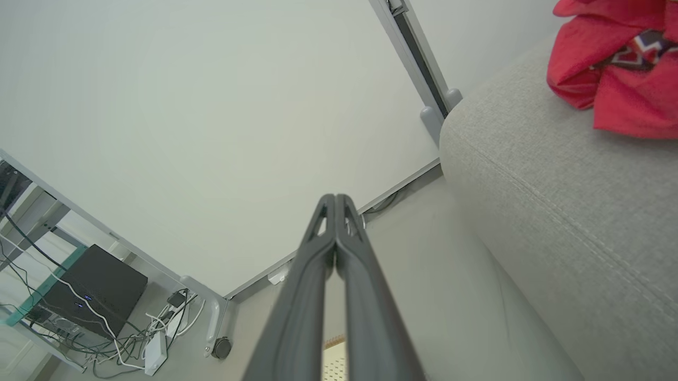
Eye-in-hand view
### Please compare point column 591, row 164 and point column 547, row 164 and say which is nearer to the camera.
Point column 591, row 164

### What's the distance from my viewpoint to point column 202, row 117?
Roughly 64.3 cm

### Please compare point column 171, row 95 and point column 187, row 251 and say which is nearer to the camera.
Point column 171, row 95

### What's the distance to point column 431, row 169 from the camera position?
Roughly 80.2 cm

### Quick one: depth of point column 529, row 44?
Roughly 64.4 cm

